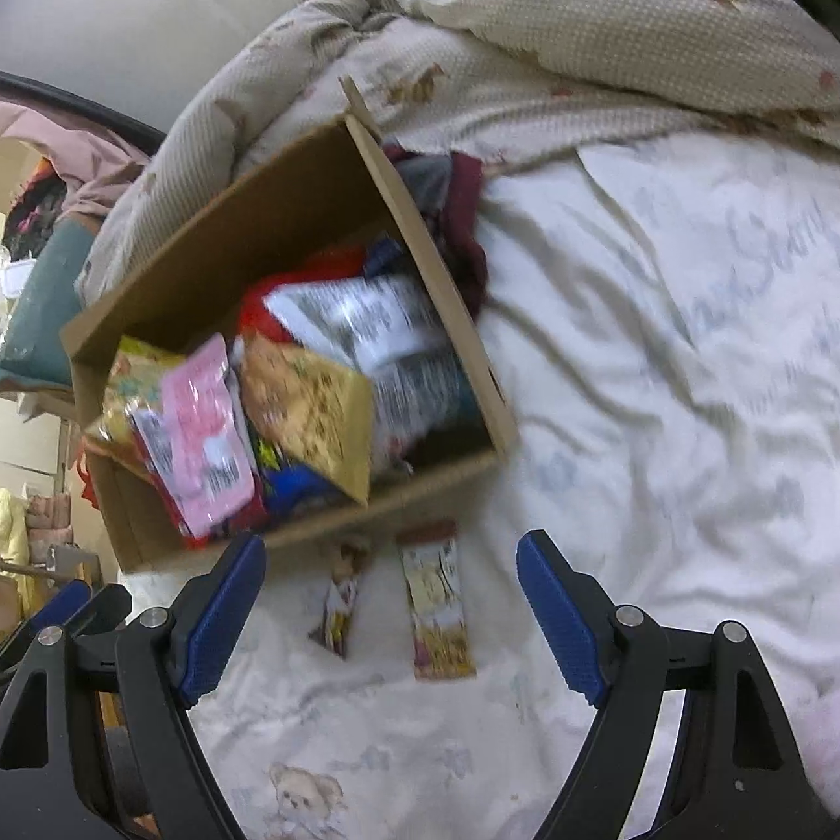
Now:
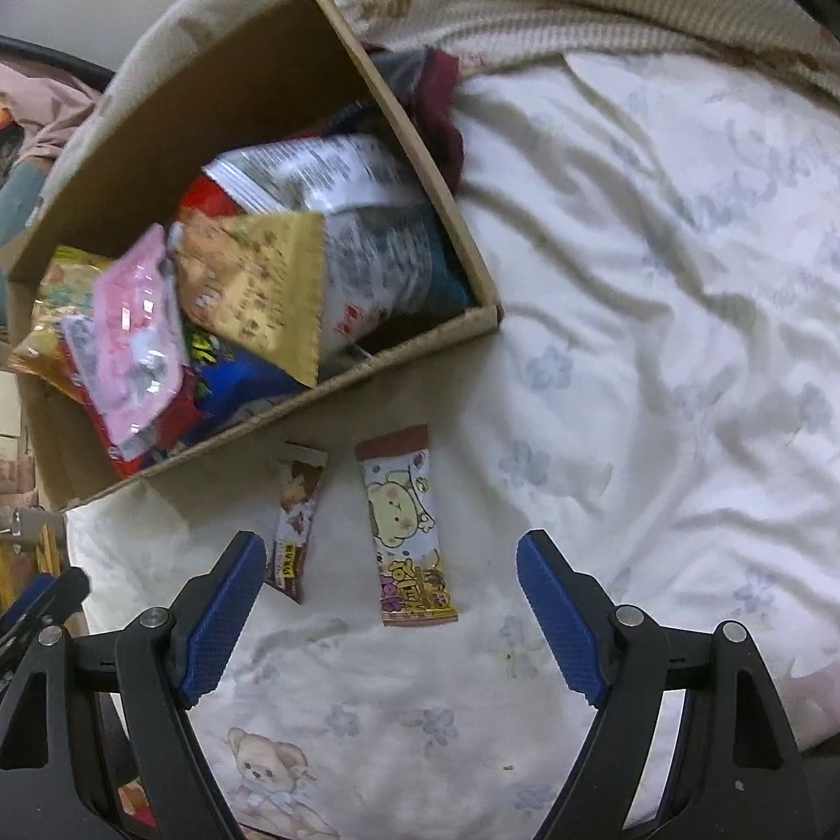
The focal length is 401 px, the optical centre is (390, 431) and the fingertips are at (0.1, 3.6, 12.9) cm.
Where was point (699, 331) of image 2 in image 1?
[686, 438]
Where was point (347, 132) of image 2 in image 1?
[386, 273]
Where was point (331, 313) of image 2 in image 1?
[379, 445]
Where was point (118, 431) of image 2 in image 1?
[193, 517]
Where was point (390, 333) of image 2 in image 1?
[425, 447]
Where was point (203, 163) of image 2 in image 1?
[262, 291]
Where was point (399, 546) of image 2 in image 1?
[430, 616]
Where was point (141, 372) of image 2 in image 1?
[215, 472]
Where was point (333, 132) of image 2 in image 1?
[374, 274]
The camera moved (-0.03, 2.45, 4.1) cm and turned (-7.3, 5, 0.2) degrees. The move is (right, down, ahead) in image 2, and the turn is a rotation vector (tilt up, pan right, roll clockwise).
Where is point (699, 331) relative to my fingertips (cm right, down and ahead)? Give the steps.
In image 1: (686, 438)
Lens distortion: too large to triangulate
Depth by eye ≈ 13.0 cm
Right of the camera ≈ 13.3 cm
Down from the camera ≈ -4.3 cm
Offset = (right, down, depth) − fingertips = (13.3, -4.3, 13.0) − (0.1, 3.6, 12.9) = (13.2, -7.9, 0.1) cm
Would the fingertips close on that exact spot? no
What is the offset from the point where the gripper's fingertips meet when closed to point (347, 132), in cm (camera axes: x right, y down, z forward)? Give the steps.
In image 1: (386, 273)
Lens distortion: too large to triangulate
Depth by eye ≈ 13.0 cm
Right of the camera ≈ -1.8 cm
Down from the camera ≈ -12.3 cm
Offset = (right, down, depth) − fingertips = (-1.8, -12.3, 13.0) − (0.1, 3.6, 12.9) = (-1.9, -15.9, 0.1) cm
Would the fingertips close on that exact spot? no
